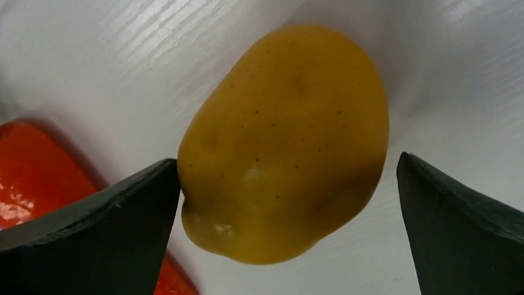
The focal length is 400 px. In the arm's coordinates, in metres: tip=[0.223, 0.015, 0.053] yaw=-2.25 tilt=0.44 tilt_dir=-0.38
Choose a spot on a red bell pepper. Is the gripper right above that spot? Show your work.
Red bell pepper: at (27, 176)
Spot straight below the gripper: (288, 165)
Error right in the picture: about -0.117 m
Error up in the picture: about -0.016 m
Picture right, in the arm's axes = (cos(yaw), sin(yaw)) = (cos(-2.25), sin(-2.25)) = (-0.628, -0.778)
Picture up, in the arm's axes = (-sin(yaw), cos(yaw)) = (0.778, -0.628)
Move = error right * picture right + error up * picture up = -0.117 * (-0.628, -0.778) + (-0.016) * (0.778, -0.628) = (0.061, 0.101) m
Goal = tip + move = (0.223, 0.015) + (0.061, 0.101) = (0.284, 0.116) m
Length of the move = sqrt(0.061^2 + 0.101^2) = 0.118 m
Lined up (within 0.02 m)? 0.118 >= 0.02, so no
